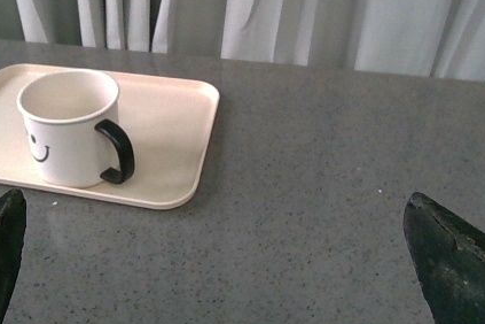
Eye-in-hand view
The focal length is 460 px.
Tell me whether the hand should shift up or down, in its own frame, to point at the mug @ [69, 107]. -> down
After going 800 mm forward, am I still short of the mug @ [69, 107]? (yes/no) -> no
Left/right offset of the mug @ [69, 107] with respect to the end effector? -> 5 in left
